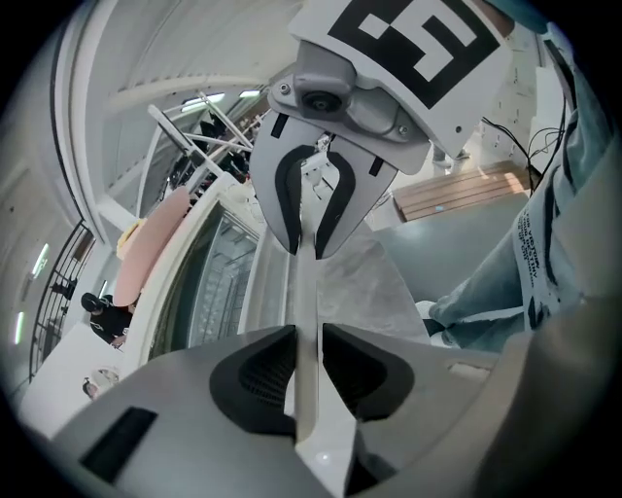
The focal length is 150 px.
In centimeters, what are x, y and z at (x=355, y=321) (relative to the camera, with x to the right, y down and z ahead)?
(8.0, 12.8, 24.3)

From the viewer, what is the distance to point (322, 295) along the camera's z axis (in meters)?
0.305

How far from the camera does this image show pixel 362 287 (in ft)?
0.881

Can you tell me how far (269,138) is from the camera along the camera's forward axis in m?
0.079

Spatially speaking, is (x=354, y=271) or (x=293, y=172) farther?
(x=354, y=271)

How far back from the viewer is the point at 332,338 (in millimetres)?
90

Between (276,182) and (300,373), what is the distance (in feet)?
0.475

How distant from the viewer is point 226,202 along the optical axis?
0.256 meters

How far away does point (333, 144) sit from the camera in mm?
80

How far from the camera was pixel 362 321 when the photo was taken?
23.7 cm

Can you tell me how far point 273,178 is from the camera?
9.6 centimetres

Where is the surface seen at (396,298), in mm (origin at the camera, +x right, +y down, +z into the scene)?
(147, 82, 226)

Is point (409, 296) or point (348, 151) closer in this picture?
point (348, 151)

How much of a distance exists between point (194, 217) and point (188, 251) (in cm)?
5.7

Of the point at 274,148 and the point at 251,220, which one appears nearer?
the point at 274,148

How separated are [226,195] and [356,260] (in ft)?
0.966

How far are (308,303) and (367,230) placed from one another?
26.4cm
